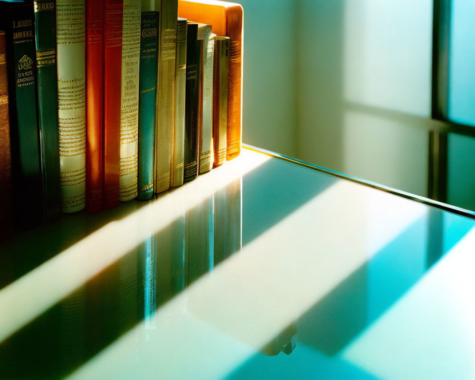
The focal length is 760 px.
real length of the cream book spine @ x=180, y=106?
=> 20.0 cm
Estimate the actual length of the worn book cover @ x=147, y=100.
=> 21.5 cm
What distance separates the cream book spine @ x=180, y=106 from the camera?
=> 90.6 cm
